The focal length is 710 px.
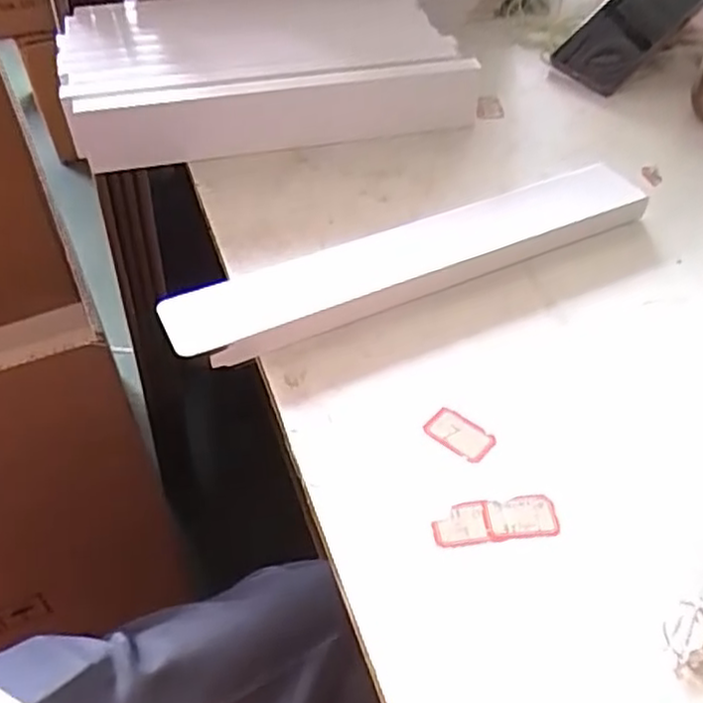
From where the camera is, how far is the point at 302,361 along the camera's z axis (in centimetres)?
41.9

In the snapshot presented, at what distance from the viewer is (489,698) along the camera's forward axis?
291 mm

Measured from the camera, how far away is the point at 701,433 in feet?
1.228

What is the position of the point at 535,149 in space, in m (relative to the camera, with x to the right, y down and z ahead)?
(0.150, -0.164, 0.577)

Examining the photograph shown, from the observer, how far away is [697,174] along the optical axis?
1.773 ft

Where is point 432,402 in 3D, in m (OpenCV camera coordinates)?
(0.045, 0.028, 0.394)

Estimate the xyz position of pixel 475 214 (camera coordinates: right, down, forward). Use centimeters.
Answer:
(8.3, -9.2, 47.7)

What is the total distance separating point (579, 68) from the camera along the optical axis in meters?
0.624

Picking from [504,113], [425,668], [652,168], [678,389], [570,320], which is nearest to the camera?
[425,668]

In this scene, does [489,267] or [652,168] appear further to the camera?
[652,168]

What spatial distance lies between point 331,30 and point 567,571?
21.66 inches

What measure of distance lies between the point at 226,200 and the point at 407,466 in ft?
0.870

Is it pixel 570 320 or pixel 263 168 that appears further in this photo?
pixel 263 168

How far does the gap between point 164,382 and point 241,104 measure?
592 millimetres

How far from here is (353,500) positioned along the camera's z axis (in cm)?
35.6

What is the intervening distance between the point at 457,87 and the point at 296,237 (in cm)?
19.2

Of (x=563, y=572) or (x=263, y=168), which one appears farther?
(x=263, y=168)

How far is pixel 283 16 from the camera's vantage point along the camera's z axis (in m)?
0.679

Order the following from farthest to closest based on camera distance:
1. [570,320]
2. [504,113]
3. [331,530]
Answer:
[504,113] → [570,320] → [331,530]

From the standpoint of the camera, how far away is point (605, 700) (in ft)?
0.946

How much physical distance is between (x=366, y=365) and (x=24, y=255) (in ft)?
2.838

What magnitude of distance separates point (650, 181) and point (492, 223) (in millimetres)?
149

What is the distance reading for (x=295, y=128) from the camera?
56.4 cm
